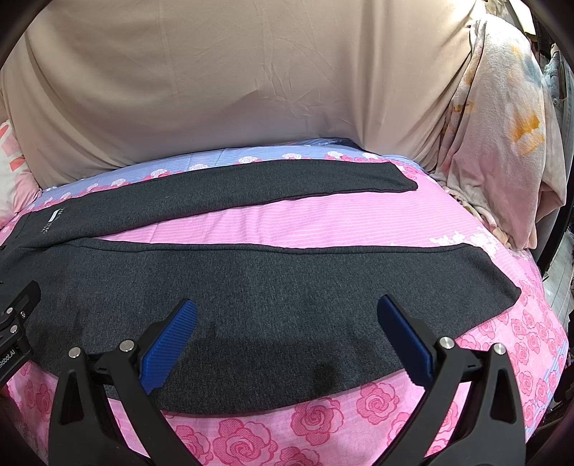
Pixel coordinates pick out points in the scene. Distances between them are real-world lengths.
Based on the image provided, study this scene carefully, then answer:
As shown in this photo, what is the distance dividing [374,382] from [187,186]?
13.47 inches

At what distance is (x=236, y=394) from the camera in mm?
109

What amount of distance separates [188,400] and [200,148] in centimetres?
47.9

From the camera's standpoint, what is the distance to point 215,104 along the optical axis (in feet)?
1.182

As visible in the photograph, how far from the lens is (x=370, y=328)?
5.99 inches

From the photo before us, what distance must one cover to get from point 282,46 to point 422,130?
1.307ft

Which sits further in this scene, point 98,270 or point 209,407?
point 98,270

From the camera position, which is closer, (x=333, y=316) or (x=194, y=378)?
(x=194, y=378)

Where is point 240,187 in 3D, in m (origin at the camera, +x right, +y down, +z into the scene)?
(-0.066, -0.066, 0.314)

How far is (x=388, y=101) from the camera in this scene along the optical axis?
0.398 metres

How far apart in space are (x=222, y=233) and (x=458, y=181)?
1.838 feet

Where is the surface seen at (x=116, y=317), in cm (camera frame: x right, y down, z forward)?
(-14.6, 7.3, 13.8)

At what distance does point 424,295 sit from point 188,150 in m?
0.511

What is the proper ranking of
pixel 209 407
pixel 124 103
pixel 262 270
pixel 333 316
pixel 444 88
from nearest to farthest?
pixel 209 407 < pixel 333 316 < pixel 262 270 < pixel 124 103 < pixel 444 88

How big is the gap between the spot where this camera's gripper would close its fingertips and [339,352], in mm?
62

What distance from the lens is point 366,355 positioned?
5.27 inches

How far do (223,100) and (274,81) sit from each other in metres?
0.106

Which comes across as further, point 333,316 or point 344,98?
point 344,98

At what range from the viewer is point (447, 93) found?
368 mm

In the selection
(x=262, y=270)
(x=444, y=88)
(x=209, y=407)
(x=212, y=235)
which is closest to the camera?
(x=209, y=407)

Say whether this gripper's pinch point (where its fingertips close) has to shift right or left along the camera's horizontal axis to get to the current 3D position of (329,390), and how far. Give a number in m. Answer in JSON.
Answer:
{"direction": "right", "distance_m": 0.027}

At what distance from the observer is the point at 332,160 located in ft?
1.385

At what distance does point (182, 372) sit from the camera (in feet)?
0.380

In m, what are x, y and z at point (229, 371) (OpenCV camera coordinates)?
(-0.037, 0.093, 0.122)

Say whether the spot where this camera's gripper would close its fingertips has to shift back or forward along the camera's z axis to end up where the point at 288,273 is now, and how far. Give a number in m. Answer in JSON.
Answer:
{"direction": "forward", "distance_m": 0.068}

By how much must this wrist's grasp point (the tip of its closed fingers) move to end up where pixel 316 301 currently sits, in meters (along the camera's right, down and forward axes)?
(0.024, 0.020, 0.045)

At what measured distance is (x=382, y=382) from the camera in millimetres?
117
